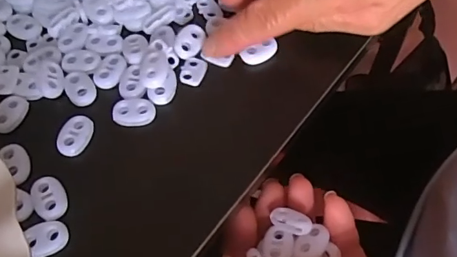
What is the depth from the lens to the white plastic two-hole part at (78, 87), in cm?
25.4
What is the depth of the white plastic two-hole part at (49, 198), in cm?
22.1
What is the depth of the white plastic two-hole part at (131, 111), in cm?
24.5
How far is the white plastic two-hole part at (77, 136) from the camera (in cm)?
23.8
